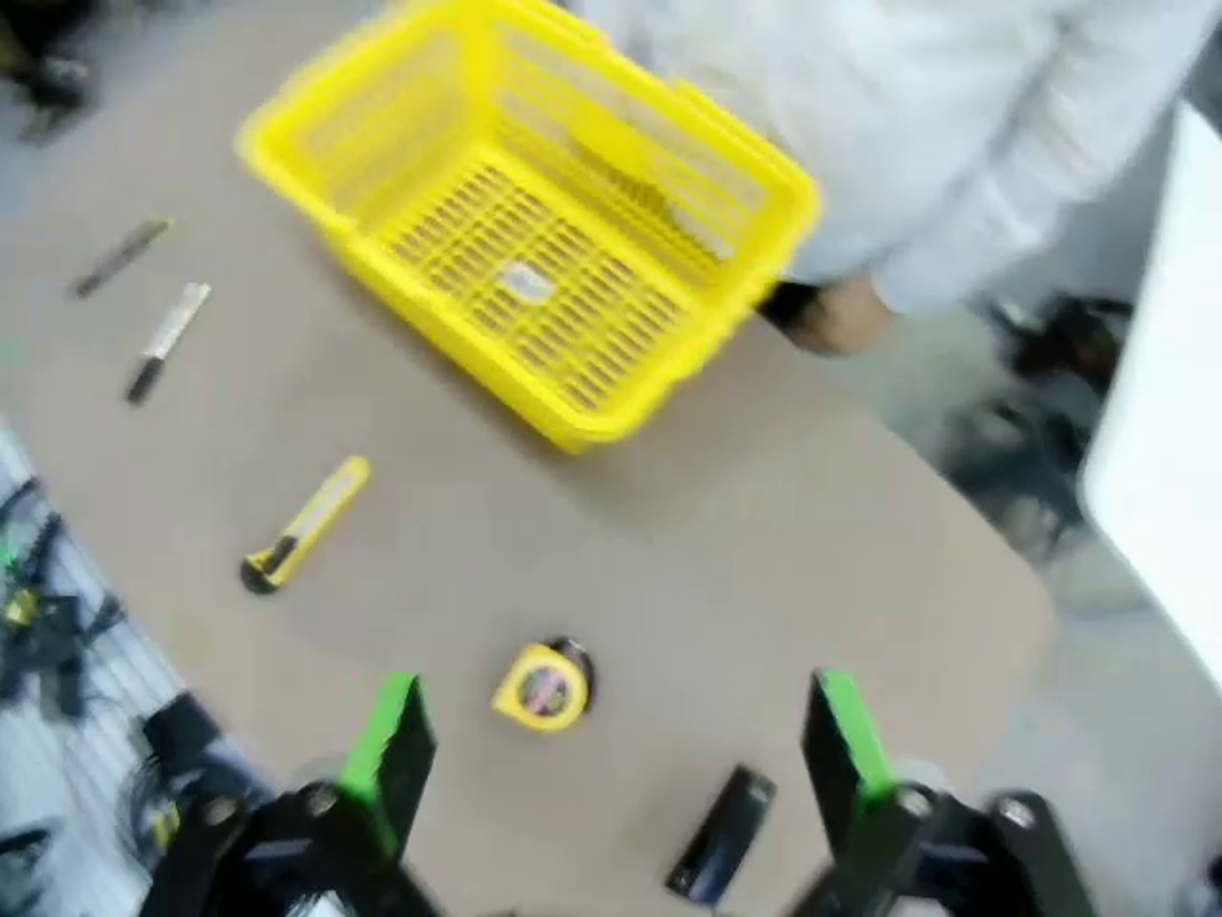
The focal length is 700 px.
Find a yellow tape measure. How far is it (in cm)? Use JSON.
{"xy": [543, 684], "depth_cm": 50.4}
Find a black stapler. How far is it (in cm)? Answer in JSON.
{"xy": [722, 835], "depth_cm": 47.1}
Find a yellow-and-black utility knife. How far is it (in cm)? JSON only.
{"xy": [304, 522], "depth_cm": 52.4}
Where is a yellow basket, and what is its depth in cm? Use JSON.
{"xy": [526, 230], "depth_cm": 61.4}
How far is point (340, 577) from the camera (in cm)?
52.6
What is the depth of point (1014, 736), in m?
1.494
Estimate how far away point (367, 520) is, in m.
0.540
